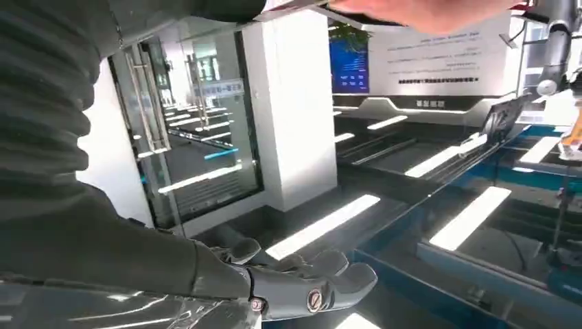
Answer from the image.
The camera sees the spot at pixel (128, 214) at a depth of 2.916 m.
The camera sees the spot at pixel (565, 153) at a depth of 1.472 m.
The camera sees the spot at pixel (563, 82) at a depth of 1.431 m.
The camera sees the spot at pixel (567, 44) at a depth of 1.395 m.
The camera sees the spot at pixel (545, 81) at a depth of 1.450 m.
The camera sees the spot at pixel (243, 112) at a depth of 3.641 m.
